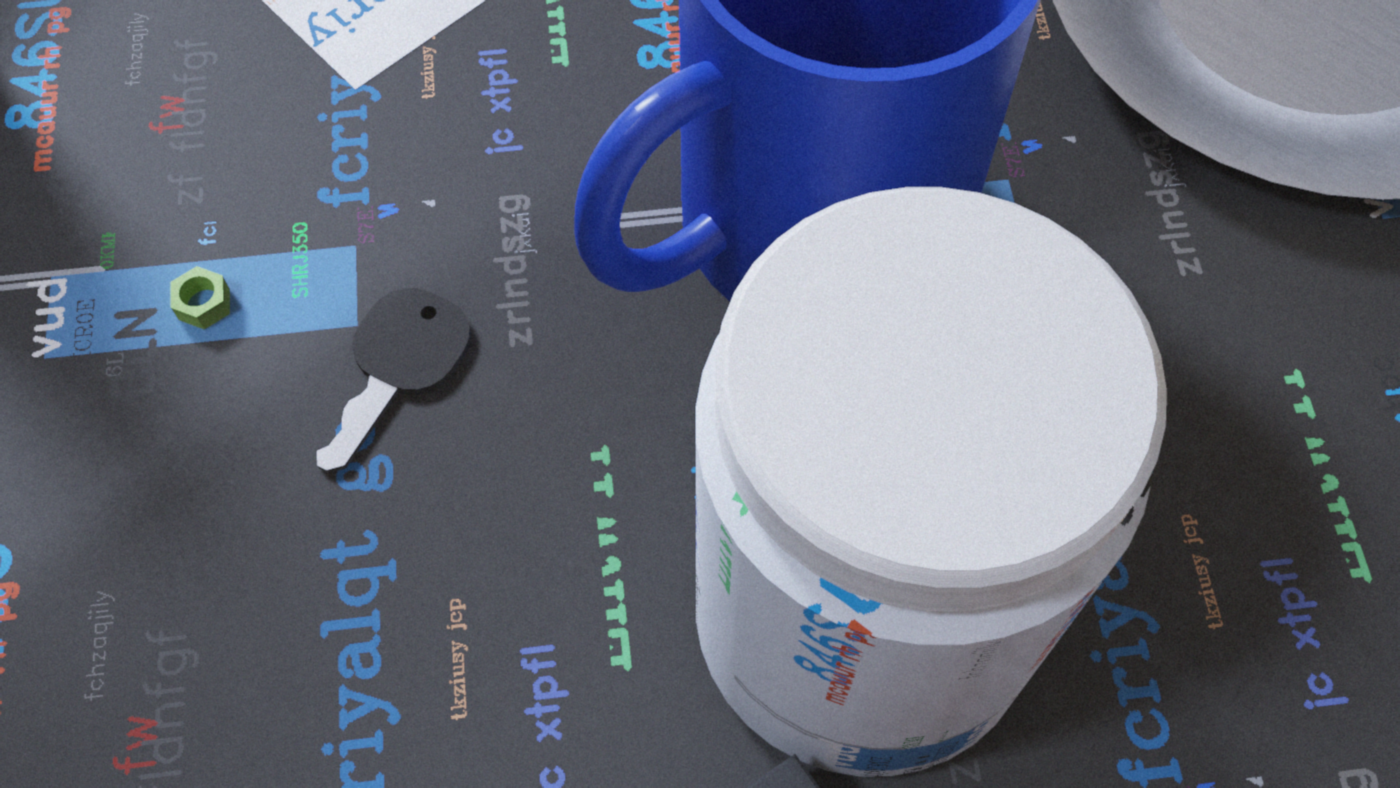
(1) How far back from the lens is the mug seen at (801,123), in cm? Roughly is fine. Number only.
Solution: 29
(2) Calculate the distance from the mug seen at (801,123) to the jar seen at (913,471). [cm] Roughly is fine. Number only.
Solution: 10
(3) From where this photo was taken, how far away is the nut seen at (194,286), in cm? Roughly is fine. Number only.
Solution: 37
(4) In the actual world, the key seen at (398,362) is how far from the surface at (1118,517), in cm? Roughly is fine. Number only.
Solution: 20
(5) If I'm looking through this camera, how far away is the key seen at (398,362), in cm? Roughly is fine. Number only.
Solution: 36
(6) In this picture, how far from the camera is the surface at (1337,624), in cm? Roughly is fine. Number only.
Solution: 33
(7) The surface at (689,71) is how far from the camera, in cm? Roughly is fine. Number only.
Solution: 29
(8) i need the depth for the surface at (1118,517)
[cm] Roughly is fine. Number only.
Solution: 22
